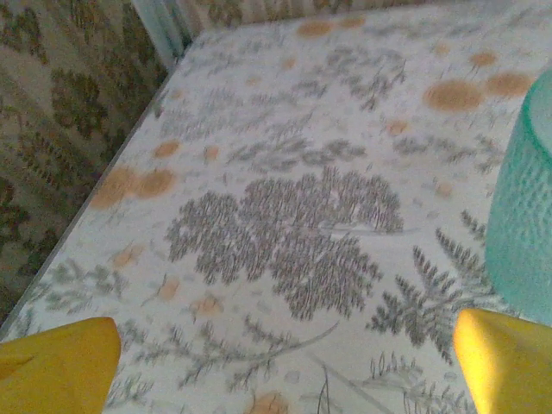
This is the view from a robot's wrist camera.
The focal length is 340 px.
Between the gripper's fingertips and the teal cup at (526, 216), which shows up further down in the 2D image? In the 2D image, the gripper's fingertips appear further down.
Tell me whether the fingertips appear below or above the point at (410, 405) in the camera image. The fingertips appear above the point at (410, 405) in the camera image.
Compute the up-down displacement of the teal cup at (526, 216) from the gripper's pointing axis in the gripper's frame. Around 20 mm up, I think.
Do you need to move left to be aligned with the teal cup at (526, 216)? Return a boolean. false
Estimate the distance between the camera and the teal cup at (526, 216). The teal cup at (526, 216) sits about 112 mm away.
